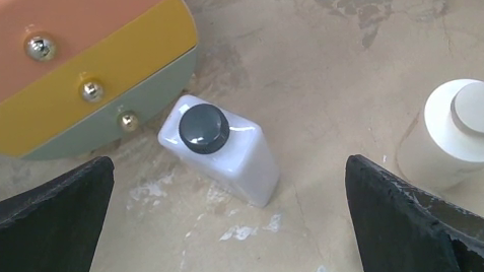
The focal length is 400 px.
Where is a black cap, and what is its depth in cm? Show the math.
Pixel: (218, 144)
Endpoints: (191, 109), (218, 150)
Apparent span = √((218 − 191)² + (150 − 109)²) = 49 px
Physical span ≈ 3.6 cm
Depth = focal length × physical span / apparent span = 400 × 3.6 / 49 = 29.4 cm
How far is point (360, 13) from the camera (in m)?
0.505
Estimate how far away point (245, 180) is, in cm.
31.1
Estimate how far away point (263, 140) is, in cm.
31.1
